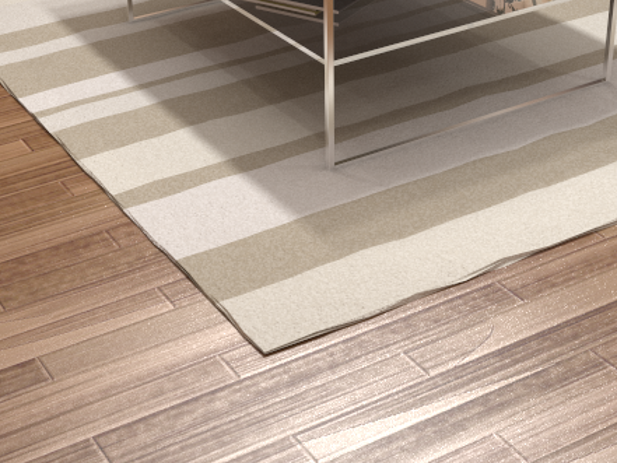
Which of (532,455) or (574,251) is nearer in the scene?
(532,455)

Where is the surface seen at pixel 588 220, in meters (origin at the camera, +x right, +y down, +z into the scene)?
(0.58, -0.03, 2.64)

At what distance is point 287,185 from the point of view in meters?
2.79

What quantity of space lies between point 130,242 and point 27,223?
0.25 metres

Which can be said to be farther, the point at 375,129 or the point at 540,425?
the point at 375,129

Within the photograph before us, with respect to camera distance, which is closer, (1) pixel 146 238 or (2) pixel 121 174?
(1) pixel 146 238

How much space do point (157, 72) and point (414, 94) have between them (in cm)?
70

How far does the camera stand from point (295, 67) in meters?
3.33

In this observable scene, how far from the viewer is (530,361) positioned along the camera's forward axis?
2.25 m

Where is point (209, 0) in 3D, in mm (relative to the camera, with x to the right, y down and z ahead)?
(-304, -707, 3756)

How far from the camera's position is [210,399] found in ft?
7.11

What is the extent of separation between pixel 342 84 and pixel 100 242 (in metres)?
0.92

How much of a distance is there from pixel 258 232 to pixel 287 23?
585 mm

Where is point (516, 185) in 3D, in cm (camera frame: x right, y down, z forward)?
(46, -10, 277)

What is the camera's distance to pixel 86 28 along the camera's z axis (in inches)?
142

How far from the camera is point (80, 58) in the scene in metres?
3.42

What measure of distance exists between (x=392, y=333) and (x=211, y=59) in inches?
52.3

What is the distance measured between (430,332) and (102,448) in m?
0.65

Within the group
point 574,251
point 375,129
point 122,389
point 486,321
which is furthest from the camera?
point 375,129

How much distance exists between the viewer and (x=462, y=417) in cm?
212

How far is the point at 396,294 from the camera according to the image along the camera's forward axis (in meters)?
2.42

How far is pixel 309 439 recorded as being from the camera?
2.08 metres

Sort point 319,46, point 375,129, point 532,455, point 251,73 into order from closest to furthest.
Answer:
point 532,455
point 319,46
point 375,129
point 251,73
